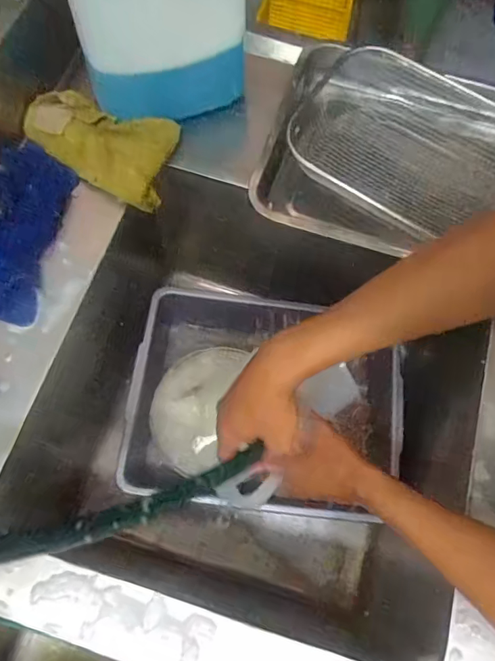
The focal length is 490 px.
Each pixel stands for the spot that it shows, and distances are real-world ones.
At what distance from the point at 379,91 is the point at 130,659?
2.325 ft

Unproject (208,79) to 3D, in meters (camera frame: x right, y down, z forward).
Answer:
(-0.047, -0.304, 0.594)

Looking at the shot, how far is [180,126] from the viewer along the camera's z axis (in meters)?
0.622

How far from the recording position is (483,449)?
1.696 feet

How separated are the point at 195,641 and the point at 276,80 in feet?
2.307

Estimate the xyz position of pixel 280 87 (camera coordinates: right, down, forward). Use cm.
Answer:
(4.8, -35.8, 71.9)

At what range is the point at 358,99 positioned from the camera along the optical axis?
66.5 cm

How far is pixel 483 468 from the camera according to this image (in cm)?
51.0

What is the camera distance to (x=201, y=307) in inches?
32.45

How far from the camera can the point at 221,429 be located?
17.73 inches

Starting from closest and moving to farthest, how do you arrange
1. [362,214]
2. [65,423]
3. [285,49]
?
[362,214]
[285,49]
[65,423]

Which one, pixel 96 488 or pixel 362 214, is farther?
pixel 96 488

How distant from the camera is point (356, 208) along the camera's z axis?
61.8 cm

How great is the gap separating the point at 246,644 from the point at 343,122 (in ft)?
1.985

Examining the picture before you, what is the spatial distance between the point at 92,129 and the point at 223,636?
56.8cm

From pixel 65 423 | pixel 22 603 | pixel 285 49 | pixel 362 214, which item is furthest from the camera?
pixel 65 423

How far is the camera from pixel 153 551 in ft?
2.294

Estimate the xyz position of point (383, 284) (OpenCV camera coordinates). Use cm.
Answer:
(10.0, -3.4, 35.9)

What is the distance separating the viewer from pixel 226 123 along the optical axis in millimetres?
645

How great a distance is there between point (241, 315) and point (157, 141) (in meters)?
0.325

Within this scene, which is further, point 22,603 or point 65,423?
point 65,423

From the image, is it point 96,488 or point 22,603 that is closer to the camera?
point 22,603

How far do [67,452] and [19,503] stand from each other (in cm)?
21.6
